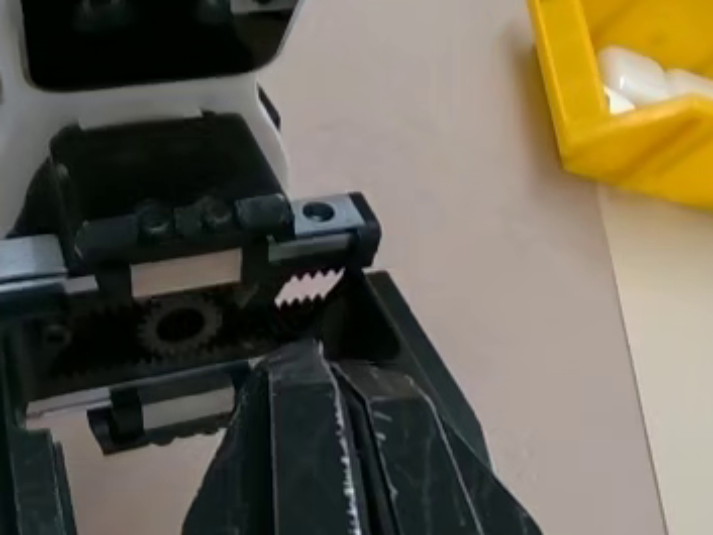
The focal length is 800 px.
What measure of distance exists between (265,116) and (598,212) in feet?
1.131

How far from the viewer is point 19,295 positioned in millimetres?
116

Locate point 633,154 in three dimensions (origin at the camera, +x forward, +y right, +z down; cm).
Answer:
(43.7, 14.2, -5.8)

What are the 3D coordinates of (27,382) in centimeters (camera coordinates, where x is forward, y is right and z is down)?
(12.5, -5.4, 1.9)

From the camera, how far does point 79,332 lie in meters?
0.131

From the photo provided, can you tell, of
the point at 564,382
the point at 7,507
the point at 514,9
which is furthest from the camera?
the point at 514,9

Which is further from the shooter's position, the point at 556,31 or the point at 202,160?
the point at 556,31

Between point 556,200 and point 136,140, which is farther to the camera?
point 556,200

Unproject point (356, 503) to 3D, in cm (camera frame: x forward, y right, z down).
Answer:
(6.4, 0.0, 1.9)

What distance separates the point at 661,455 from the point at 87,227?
337mm

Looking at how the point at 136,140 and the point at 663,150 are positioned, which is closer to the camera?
the point at 136,140

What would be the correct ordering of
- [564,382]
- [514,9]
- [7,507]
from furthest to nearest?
[514,9]
[564,382]
[7,507]

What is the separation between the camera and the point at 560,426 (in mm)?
364

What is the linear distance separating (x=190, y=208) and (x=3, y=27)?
0.038m

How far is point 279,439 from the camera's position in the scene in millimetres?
68

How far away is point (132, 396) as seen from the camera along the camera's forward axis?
13.7cm

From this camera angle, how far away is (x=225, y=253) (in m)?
0.131

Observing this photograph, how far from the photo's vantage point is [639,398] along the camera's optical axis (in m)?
0.398

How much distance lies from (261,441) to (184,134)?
0.074m

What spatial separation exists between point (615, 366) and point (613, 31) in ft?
0.687

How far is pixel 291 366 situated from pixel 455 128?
14.09 inches

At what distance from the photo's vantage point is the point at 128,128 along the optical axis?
0.421ft

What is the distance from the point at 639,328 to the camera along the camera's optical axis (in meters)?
0.421
